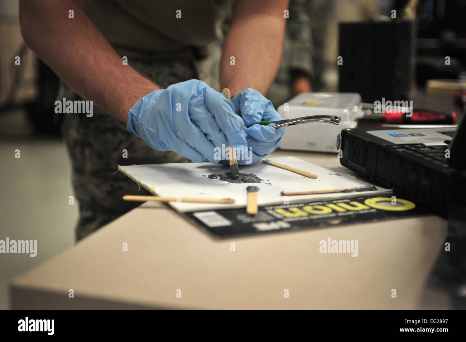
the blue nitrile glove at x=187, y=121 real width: 94 millimetres.
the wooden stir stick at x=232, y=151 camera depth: 789 millimetres.
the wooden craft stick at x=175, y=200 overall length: 118 millimetres.
